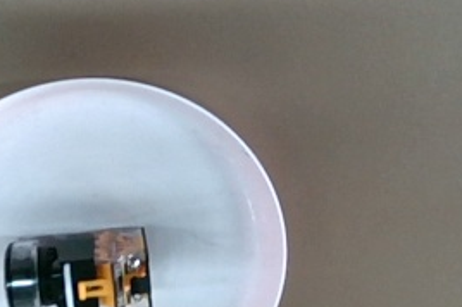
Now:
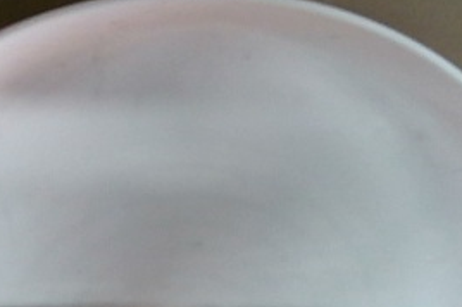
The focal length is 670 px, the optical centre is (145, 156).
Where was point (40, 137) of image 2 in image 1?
[13, 151]
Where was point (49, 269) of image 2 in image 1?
[24, 217]
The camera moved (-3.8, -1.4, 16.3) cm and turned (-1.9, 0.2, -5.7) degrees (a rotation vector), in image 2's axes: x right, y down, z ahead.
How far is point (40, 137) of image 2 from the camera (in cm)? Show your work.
Match in image 1: (13, 151)
Lens distortion: small
With the camera's turn undone = (13, 151) rotated by (1.9, -0.2, 5.7) degrees = (13, 116)
Parallax in x = 13 − 40 = -27 px
Pixels from centre = 13 − 145 = -132 px
Depth = (focal length × move right − pixels from centre × move ahead) / parallax = (670 × (-3.8) − (-132) × 16.3) / (-27) = (-2546 − (-2151.6)) / (-27) = -394.4 / (-27) = 14.6 cm
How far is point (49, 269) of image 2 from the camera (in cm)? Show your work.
Match in image 1: (24, 217)
Lens distortion: small
With the camera's turn undone = (24, 217) rotated by (1.9, -0.2, 5.7) degrees = (18, 182)
Parallax in y = 182 − 269 = -87 px
Pixels from centre = 182 − 156 = 26 px
Depth = (focal length × move down − pixels from centre × move ahead) / parallax = (670 × (-1.4) − 26 × 16.3) / (-87) = (-938 − 423.8) / (-87) = -1361.8 / (-87) = 15.7 cm
